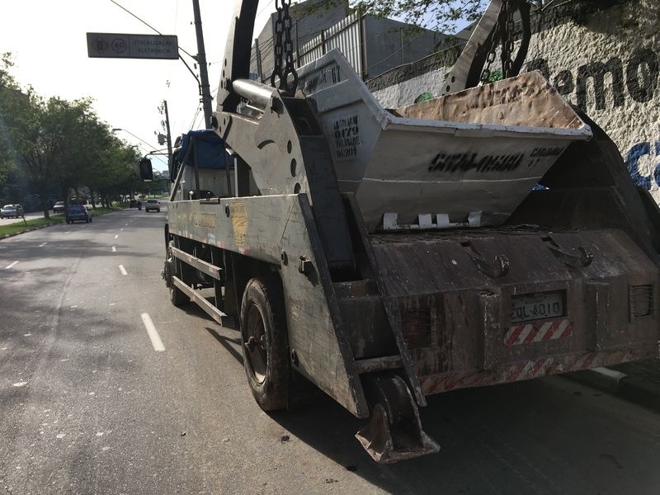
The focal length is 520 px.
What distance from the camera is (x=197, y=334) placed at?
6883mm

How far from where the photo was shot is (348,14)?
12.3 m

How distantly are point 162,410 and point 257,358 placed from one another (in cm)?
93

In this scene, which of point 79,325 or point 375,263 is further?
point 79,325

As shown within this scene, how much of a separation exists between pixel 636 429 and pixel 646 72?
5208mm

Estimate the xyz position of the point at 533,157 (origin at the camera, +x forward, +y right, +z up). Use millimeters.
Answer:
(4301, 1676, 738)

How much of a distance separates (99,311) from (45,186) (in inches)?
1817

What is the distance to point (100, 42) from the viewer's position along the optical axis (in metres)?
17.3

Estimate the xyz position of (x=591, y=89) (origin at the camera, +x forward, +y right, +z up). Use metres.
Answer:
(7.73, 3.88, 2.34)

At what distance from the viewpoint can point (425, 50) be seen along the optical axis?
18.2m

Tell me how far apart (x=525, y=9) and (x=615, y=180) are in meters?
3.05

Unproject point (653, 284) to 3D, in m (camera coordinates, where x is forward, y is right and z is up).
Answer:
(3.62, 2.24, -0.25)

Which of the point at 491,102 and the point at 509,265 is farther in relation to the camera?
the point at 491,102

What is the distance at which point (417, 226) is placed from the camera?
4414mm

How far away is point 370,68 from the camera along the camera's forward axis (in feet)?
51.5

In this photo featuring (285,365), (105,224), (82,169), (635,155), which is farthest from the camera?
(82,169)

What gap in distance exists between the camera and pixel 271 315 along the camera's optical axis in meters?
3.66

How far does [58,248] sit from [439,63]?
1615 cm

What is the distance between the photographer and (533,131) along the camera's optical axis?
3.97m

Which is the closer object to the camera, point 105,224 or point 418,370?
point 418,370

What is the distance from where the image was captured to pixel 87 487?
323 cm

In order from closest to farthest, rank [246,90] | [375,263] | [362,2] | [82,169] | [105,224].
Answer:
[375,263] → [246,90] → [362,2] → [105,224] → [82,169]

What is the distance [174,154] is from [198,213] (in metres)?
2.52
